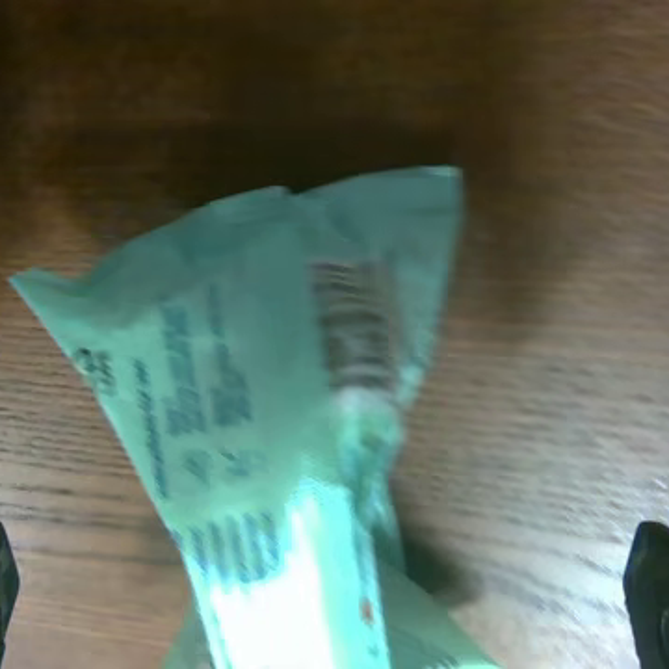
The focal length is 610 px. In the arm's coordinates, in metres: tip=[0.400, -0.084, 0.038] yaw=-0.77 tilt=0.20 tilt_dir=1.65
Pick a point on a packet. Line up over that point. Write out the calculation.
Packet: pixel (244, 327)
Spot straight below the gripper: (329, 527)
Gap right in the image: about -0.015 m
Gap up in the image: about 0.033 m
Image right, in the arm's axes = (cos(yaw), sin(yaw)) = (cos(-0.77), sin(-0.77)) = (0.718, -0.696)
Image up, in the arm's axes = (-sin(yaw), cos(yaw)) = (0.696, 0.718)
Move = gap right * image right + gap up * image up = -0.015 * (0.718, -0.696) + 0.033 * (0.696, 0.718) = (0.012, 0.034) m
Target = tip + move = (0.400, -0.084) + (0.012, 0.034) = (0.412, -0.050) m
Length of the move = sqrt(0.012^2 + 0.034^2) = 0.036 m
Lined up already (within 0.02 m)? 0.036 >= 0.02, so no
